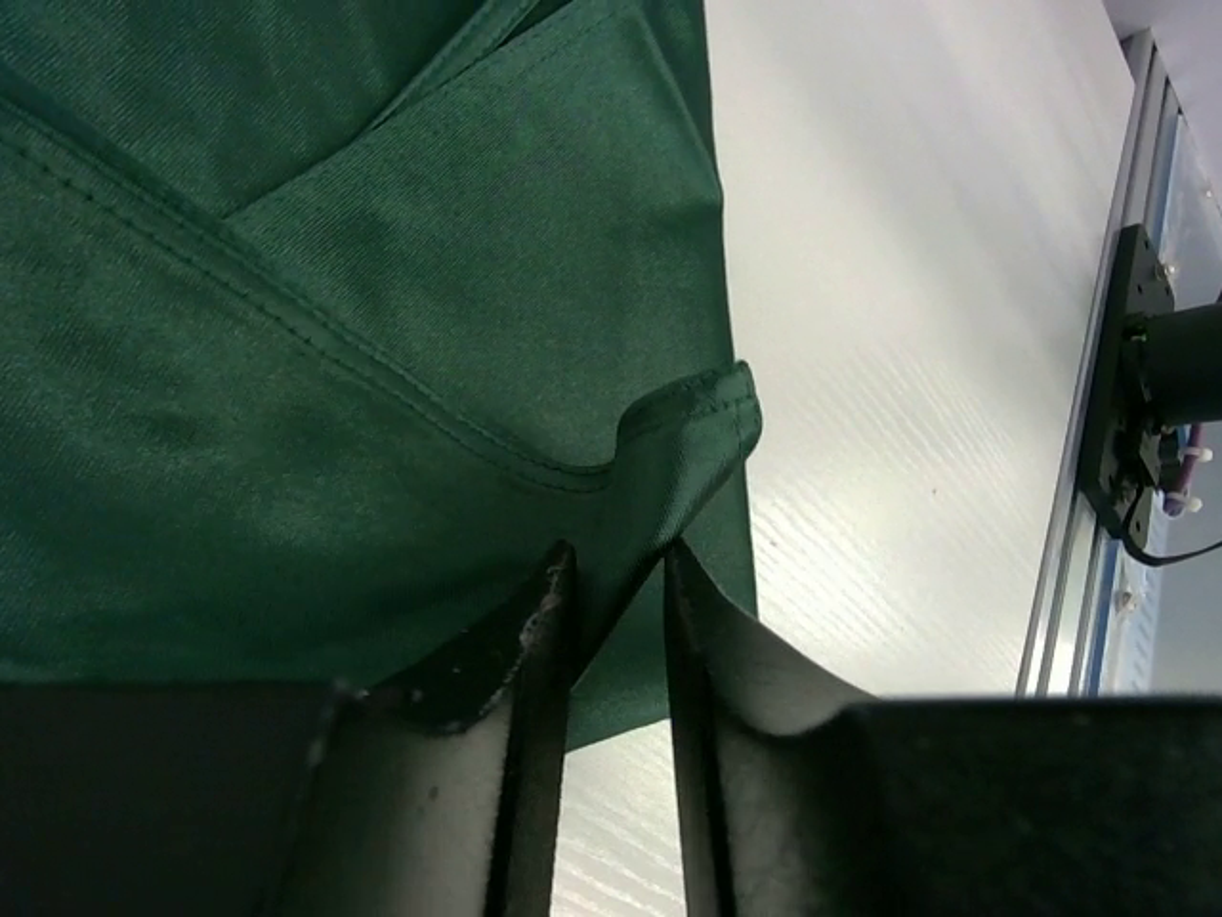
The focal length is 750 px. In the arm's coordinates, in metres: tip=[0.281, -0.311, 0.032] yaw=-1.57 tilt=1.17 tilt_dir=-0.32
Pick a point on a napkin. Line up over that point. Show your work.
Napkin: at (382, 285)
Going straight down, the gripper lands at: (613, 555)
Offset right in the picture ≈ -0.044 m
Offset up in the picture ≈ 0.052 m
Picture right, in the arm's axes = (cos(yaw), sin(yaw)) = (cos(-1.57), sin(-1.57)) = (0.001, -1.000)
Picture up, in the arm's axes = (-sin(yaw), cos(yaw)) = (1.000, 0.001)
Move = offset right × picture right + offset up × picture up = -0.044 × (0.001, -1.000) + 0.052 × (1.000, 0.001) = (0.052, 0.044) m
Goal = tip + move = (0.281, -0.311) + (0.052, 0.044) = (0.333, -0.267) m
Distance to move = √(0.052² + 0.044²) = 0.068 m
Lined up before the move (within 0.02 m)? 0.068 ≥ 0.02, so no
